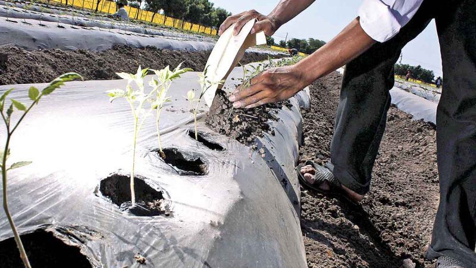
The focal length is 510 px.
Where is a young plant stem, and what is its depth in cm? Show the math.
Location: (133, 155)
Endpoints: (132, 103), (132, 205)
Apparent span = 205 - 103 = 102 px
Real span: about 16.5 cm
Distance from the camera = focal length * real span / apparent span = 510 * 16.5 / 102 = 82.5 cm
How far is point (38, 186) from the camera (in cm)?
81.8
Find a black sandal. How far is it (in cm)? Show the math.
Location: (321, 179)
Endpoints: (297, 165), (357, 203)
Apparent span = sqrt((357 - 297)^2 + (203 - 165)^2) = 71 px
Real span: about 20.1 cm
Distance from the camera = focal length * real span / apparent span = 510 * 20.1 / 71 = 144.4 cm
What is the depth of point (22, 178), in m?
0.826
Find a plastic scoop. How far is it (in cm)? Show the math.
Location: (229, 55)
Endpoints: (203, 97), (255, 19)
Apparent span = sqrt((255 - 203)^2 + (97 - 19)^2) = 94 px
Real span: about 22.2 cm
Distance from the camera = focal length * real span / apparent span = 510 * 22.2 / 94 = 120.4 cm
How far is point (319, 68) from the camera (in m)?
1.099
